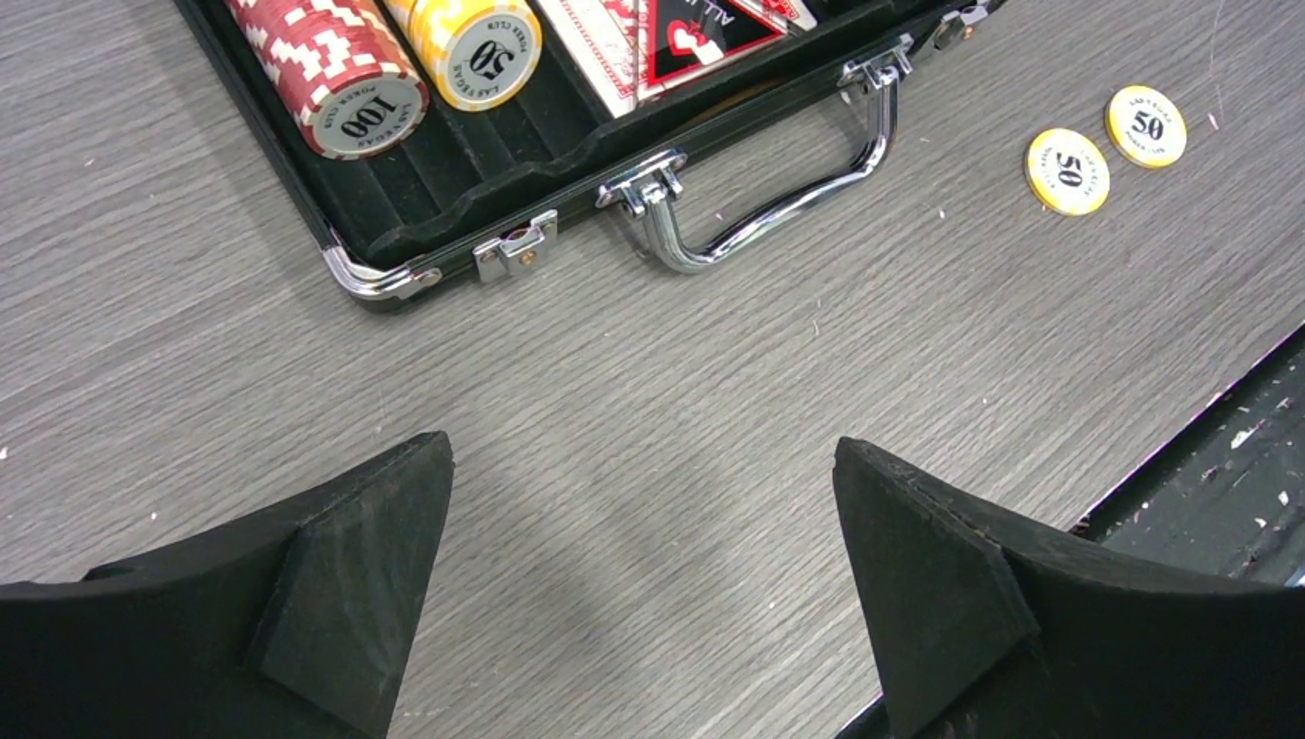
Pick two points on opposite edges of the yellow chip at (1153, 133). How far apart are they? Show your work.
Actual span ≈ 3.9 cm
Edge pixels: (1115, 95), (1177, 157)
Span in the image = sqrt((1177 - 1115)^2 + (157 - 95)^2) = 88 px
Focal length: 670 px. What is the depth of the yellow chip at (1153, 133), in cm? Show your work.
Distance from the camera = focal length * actual span / span in the image = 670 * 3.9 / 88 = 29.7 cm
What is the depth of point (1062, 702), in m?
0.067
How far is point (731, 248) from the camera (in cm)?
24.0
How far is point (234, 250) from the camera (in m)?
0.217
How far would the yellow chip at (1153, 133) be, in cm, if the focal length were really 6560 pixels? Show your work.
Distance from the camera = focal length * actual span / span in the image = 6560 * 3.9 / 88 = 290.7 cm
